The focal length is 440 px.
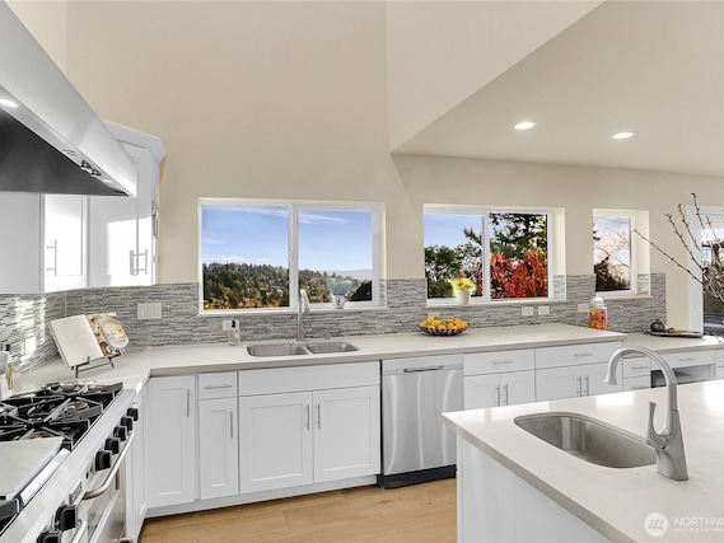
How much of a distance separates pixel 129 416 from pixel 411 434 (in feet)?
5.61

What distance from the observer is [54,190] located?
5.12 ft

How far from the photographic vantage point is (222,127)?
3161 millimetres

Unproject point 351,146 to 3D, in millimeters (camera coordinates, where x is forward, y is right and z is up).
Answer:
(3433, -81, 972)

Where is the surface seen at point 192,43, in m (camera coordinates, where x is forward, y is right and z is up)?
(3.12, -1.21, 1.62)

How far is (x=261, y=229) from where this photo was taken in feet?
11.0

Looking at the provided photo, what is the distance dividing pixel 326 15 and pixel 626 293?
148 inches

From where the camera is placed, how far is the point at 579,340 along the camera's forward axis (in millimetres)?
3210

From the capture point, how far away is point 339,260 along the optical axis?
11.6 feet

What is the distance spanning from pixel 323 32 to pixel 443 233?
1.88 meters

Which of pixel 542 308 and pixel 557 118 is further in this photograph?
pixel 542 308

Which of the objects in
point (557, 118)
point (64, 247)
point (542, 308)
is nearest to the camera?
point (64, 247)

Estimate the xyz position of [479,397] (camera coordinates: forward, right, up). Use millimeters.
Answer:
(2969, 784, -844)

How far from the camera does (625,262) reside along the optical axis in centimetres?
446

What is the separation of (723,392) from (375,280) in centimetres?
226

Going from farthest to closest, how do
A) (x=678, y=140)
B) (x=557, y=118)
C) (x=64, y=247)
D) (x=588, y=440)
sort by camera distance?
(x=678, y=140), (x=557, y=118), (x=64, y=247), (x=588, y=440)

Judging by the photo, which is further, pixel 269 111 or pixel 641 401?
pixel 269 111

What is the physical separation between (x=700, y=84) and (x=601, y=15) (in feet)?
3.40

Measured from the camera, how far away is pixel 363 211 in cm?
359

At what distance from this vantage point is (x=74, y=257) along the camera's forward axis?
2.01 meters

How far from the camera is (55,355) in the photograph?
2687 mm

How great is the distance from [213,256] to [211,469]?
1.49 m

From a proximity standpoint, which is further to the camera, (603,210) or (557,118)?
(603,210)
